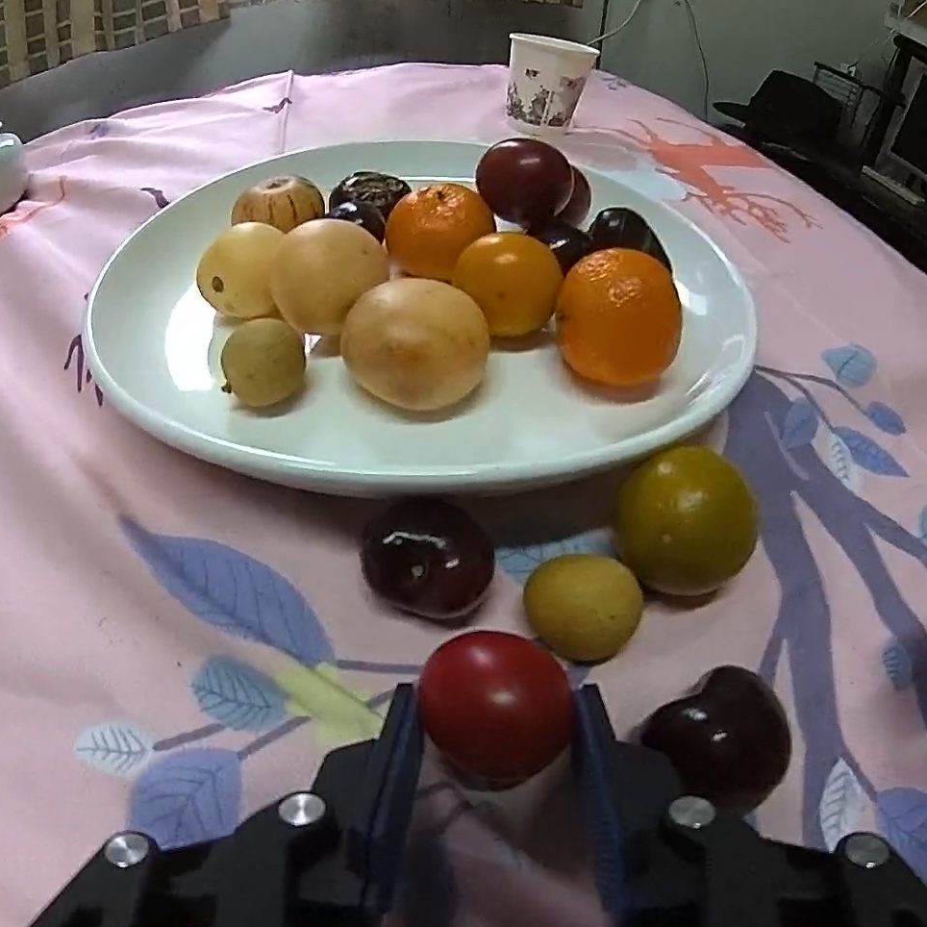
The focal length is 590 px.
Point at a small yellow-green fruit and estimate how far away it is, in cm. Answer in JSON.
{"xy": [584, 608], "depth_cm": 13.2}
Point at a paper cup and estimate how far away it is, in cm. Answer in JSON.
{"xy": [550, 84], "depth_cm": 35.0}
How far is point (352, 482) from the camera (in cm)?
12.7
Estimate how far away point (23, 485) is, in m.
0.153
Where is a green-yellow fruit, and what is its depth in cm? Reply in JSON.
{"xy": [685, 521], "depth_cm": 13.5}
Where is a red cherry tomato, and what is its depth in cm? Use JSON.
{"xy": [495, 704], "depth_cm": 10.8}
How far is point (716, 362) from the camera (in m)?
0.184
